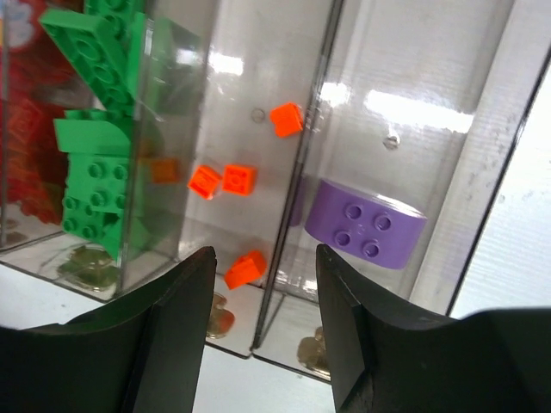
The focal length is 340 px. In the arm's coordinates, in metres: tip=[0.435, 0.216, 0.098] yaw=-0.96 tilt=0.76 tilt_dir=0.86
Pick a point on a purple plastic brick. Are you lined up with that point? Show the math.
Purple plastic brick: at (375, 228)
Spot straight below the gripper: (269, 248)
Error right in the picture ~ 0.047 m
Error up in the picture ~ 0.005 m
Picture right, in the arm's axes = (cos(yaw), sin(yaw)) = (cos(-0.96), sin(-0.96)) = (0.574, -0.819)
Picture up, in the arm's axes = (-sin(yaw), cos(yaw)) = (0.819, 0.574)
Move = error right * picture right + error up * picture up = 0.047 * (0.574, -0.819) + 0.005 * (0.819, 0.574) = (0.031, -0.036) m
New position = tip + move = (0.435, 0.216) + (0.031, -0.036) = (0.466, 0.180) m
Distance to move = sqrt(0.031**2 + (-0.036)**2) = 0.048 m
Lined up (within 0.02 m)? 0.048 >= 0.02, so no
